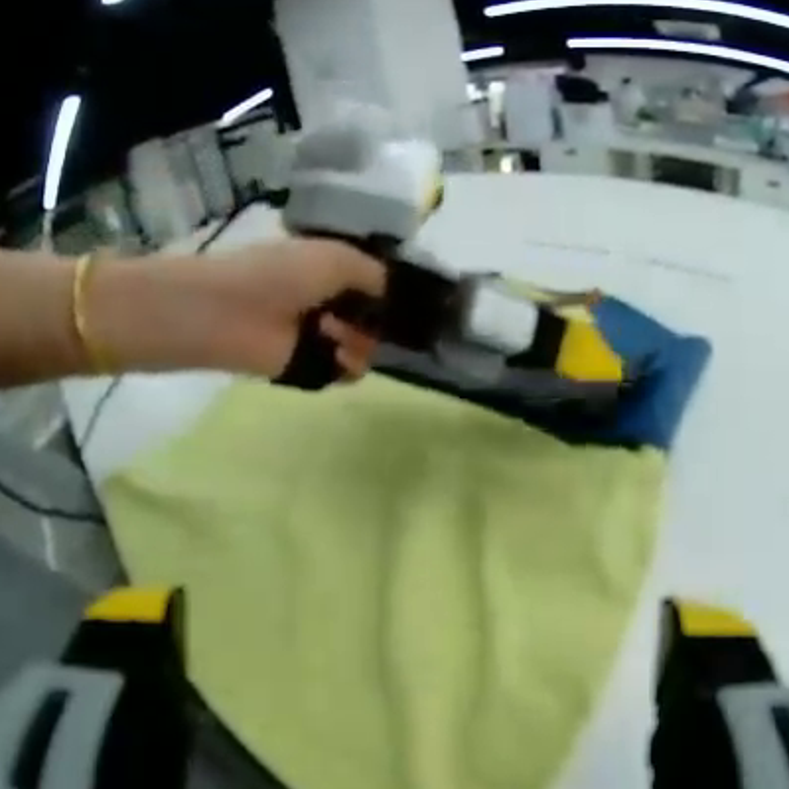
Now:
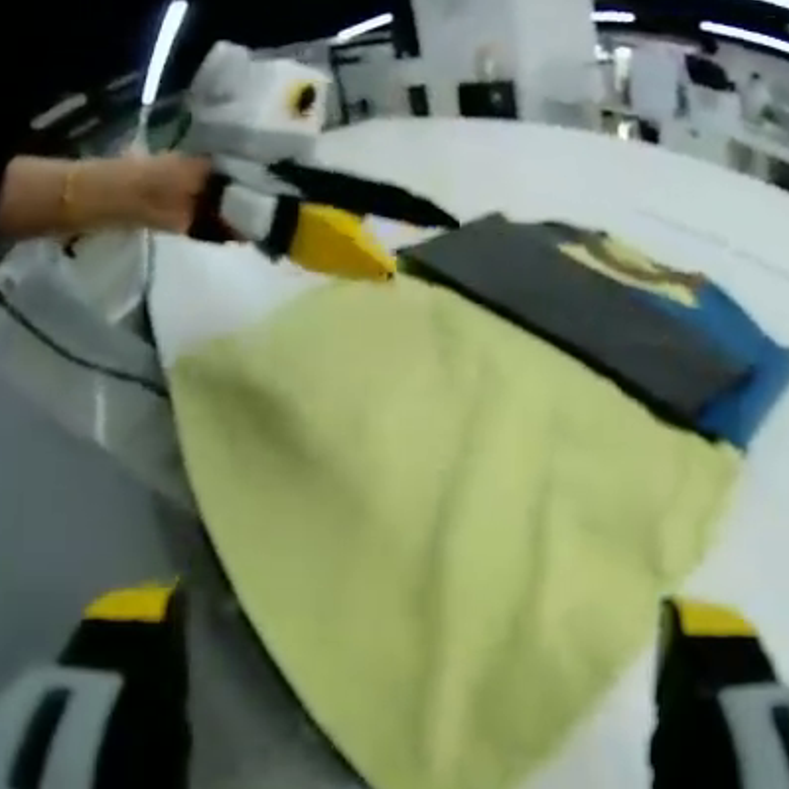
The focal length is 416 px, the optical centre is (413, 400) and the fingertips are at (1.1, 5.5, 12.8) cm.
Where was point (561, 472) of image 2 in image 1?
[487, 515]
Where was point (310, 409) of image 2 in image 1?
[239, 506]
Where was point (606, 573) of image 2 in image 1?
[555, 601]
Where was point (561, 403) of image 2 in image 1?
[473, 449]
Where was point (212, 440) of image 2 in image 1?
[151, 551]
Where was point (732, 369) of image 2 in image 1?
[640, 374]
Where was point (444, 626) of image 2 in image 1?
[408, 690]
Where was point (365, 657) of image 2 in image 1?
[341, 736]
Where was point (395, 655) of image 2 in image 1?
[368, 727]
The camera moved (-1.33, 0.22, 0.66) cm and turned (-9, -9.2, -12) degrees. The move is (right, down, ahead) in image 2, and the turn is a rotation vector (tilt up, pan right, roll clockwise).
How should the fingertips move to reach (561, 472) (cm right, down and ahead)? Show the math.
Same point in image 1: (487, 515)
Lens distortion: too large to triangulate
Depth ≈ 19.7 cm
Right of the camera ≈ 7.4 cm
Down from the camera ≈ 3.6 cm
Offset = (right, down, depth) - fingertips = (7.4, 3.6, 19.7) - (1.1, 5.5, 12.8) = (6.3, -1.9, 6.9) cm
Between the fingers? no
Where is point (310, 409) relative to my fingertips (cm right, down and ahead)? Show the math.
Same point in image 1: (239, 506)
Lens distortion: too large to triangulate
Depth ≈ 26.2 cm
Right of the camera = (x - centre x) · depth / focal length = (310 - 413) · 26.2 / 416 = -6.5 cm
Down from the camera = (y - centre y) · depth / focal length = (409 - 400) · 26.2 / 416 = 0.6 cm
Offset = (right, down, depth) - fingertips = (-6.5, 0.6, 26.2) - (1.1, 5.5, 12.8) = (-7.6, -4.9, 13.4) cm
Between the fingers? no
